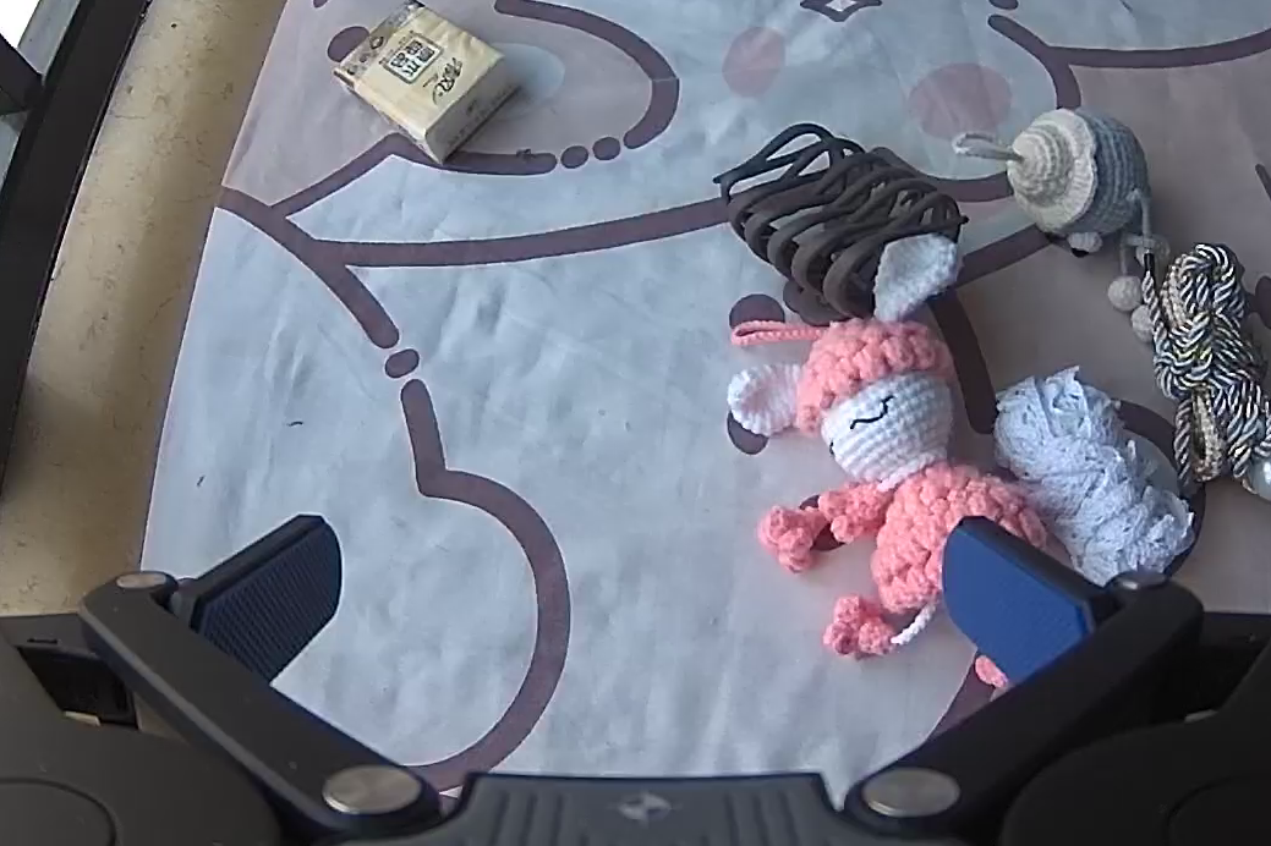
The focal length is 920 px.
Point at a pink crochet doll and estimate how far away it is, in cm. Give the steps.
Pixel: (871, 473)
Endpoints: (835, 324), (930, 620)
Span in pixels = sqrt((930 - 835)**2 + (620 - 324)**2) = 311 px
Physical span ~ 10.4 cm
Distance = focal length * physical span / span in pixels = 920 * 10.4 / 311 = 30.8 cm
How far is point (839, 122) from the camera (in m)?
0.380
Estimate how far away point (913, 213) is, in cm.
29.7
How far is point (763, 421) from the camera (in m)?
0.326
